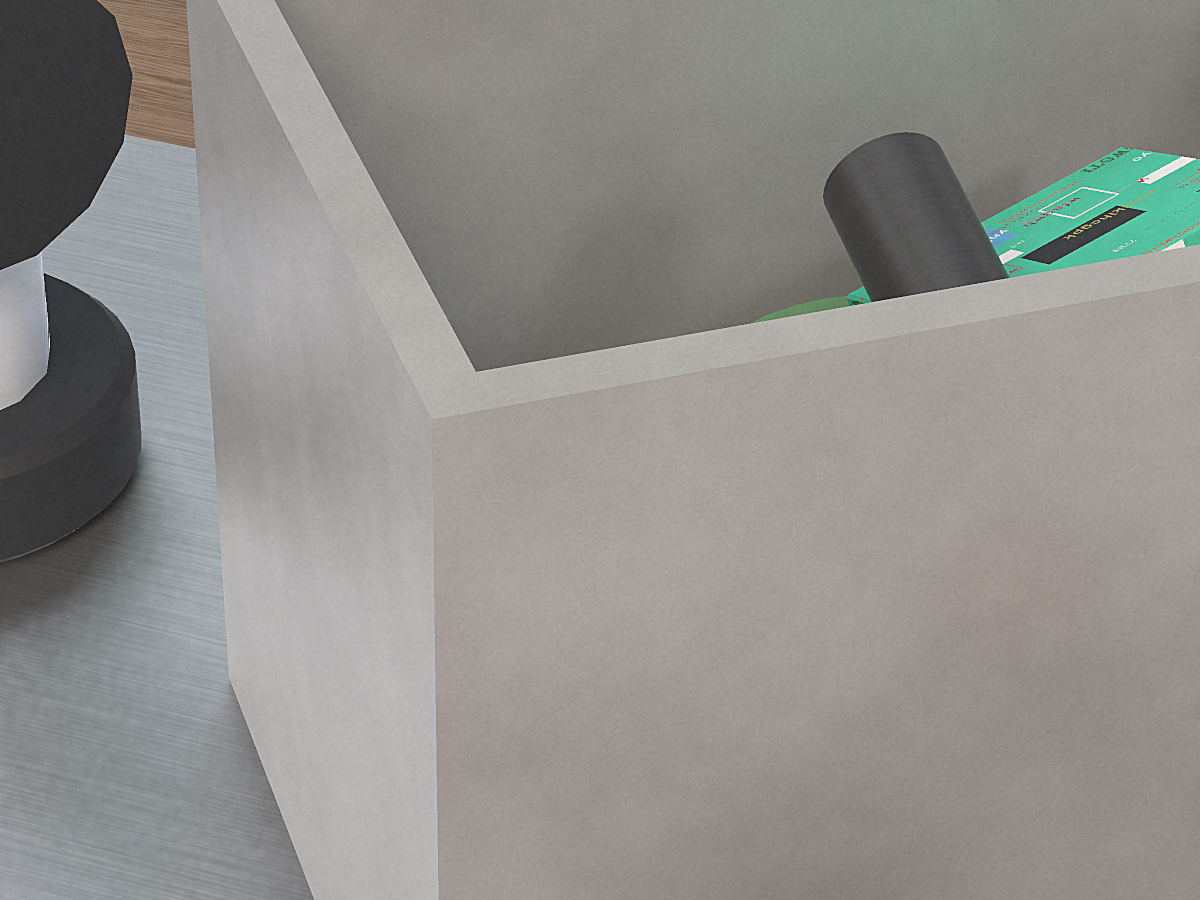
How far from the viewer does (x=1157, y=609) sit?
67.0 cm

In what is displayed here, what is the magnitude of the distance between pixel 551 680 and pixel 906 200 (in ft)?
0.486

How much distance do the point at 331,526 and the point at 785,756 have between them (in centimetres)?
11.0

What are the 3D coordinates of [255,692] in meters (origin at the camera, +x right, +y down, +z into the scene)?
(-0.088, 0.062, 0.824)

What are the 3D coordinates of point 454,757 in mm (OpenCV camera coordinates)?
(-28, 60, 629)

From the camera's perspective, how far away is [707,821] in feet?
2.173

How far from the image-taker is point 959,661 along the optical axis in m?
0.660

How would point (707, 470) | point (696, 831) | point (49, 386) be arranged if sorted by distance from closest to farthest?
point (707, 470), point (696, 831), point (49, 386)

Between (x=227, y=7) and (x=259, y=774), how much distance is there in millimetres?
220

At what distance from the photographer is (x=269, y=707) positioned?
0.807 m

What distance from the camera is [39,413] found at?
89.8cm

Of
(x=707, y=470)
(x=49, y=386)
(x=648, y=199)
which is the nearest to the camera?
(x=707, y=470)

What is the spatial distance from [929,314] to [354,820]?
0.640 ft

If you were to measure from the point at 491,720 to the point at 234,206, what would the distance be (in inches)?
6.37

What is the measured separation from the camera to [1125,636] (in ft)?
2.204

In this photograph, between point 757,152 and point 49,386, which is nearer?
point 757,152

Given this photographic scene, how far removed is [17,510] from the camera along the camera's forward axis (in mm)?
888

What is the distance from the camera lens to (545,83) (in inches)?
30.46

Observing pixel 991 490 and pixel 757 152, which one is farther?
pixel 757 152

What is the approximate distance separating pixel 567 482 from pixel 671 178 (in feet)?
0.711

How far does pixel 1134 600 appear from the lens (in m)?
0.667

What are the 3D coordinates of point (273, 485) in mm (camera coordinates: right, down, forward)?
(-75, 8, 746)
